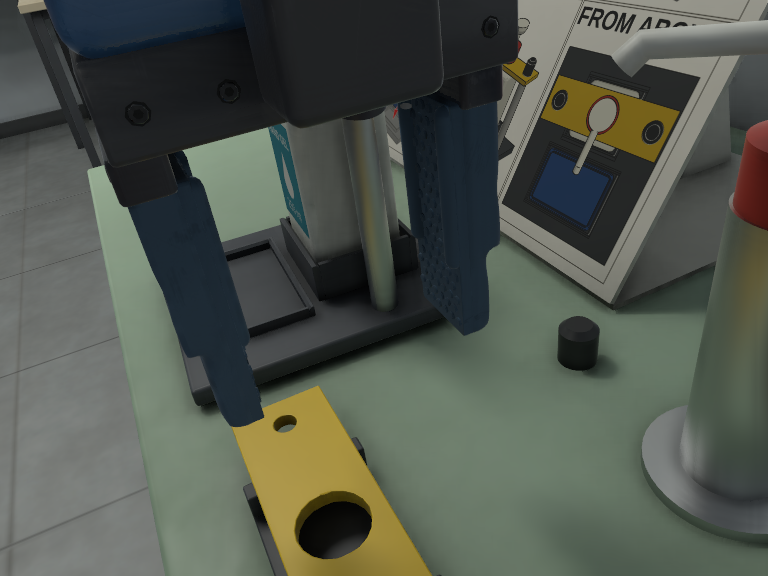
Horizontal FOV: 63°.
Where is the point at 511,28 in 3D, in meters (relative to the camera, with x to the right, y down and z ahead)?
(0.029, -0.060, 0.145)

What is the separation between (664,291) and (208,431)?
239 mm

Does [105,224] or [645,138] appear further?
[105,224]

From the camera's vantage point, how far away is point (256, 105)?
129 mm

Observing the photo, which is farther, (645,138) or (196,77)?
(645,138)

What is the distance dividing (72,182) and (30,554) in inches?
79.34

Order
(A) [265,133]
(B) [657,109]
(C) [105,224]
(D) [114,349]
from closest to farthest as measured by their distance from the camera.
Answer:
(B) [657,109] → (C) [105,224] → (A) [265,133] → (D) [114,349]

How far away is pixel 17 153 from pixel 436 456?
11.936ft

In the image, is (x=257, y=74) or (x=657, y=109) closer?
(x=257, y=74)

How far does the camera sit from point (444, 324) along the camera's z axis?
12.99 inches

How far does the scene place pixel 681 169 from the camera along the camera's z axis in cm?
29.5

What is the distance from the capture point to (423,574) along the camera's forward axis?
0.195 m

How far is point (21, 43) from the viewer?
11.011 feet

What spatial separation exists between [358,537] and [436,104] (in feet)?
0.503

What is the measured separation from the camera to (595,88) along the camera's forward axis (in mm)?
343

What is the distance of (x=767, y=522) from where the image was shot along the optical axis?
211 mm

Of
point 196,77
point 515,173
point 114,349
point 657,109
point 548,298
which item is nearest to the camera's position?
point 196,77

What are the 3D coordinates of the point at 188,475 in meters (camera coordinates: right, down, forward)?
(-0.082, 0.079, 0.266)

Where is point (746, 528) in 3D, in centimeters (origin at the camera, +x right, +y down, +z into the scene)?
(12.1, 8.0, 21.0)

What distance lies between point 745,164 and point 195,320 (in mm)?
150

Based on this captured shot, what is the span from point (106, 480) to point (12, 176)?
2.219 m

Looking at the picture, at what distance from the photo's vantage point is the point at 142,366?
332mm

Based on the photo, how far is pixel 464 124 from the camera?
0.163 metres
